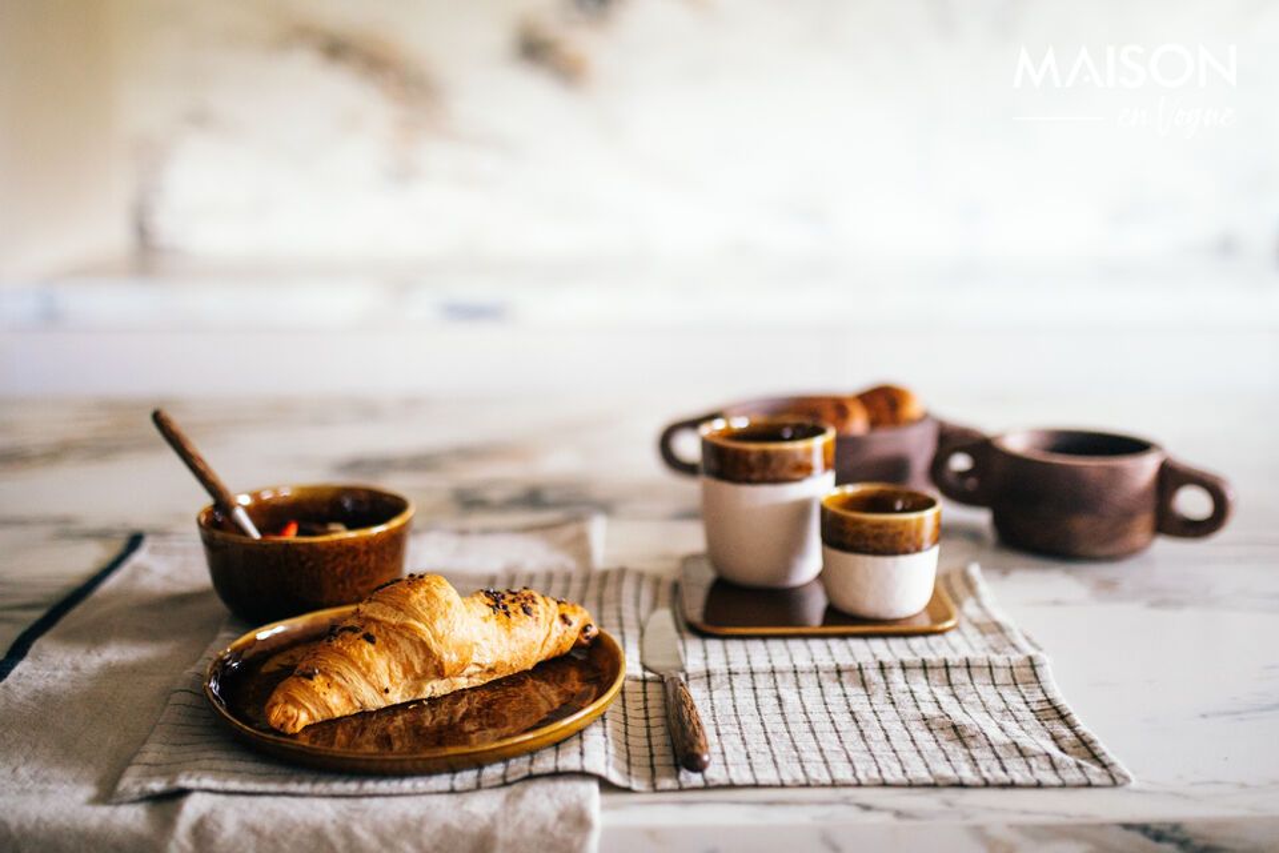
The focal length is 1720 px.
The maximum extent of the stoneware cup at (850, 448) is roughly 20.5 cm.
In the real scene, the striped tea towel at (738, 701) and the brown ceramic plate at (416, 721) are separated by 15.7 cm, point to point.
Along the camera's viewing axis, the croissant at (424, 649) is 81.0 cm out.
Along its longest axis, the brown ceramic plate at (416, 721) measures 18.7 cm.
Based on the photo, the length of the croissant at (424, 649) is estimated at 15.7 cm.
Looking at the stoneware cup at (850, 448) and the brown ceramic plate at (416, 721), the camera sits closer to the brown ceramic plate.
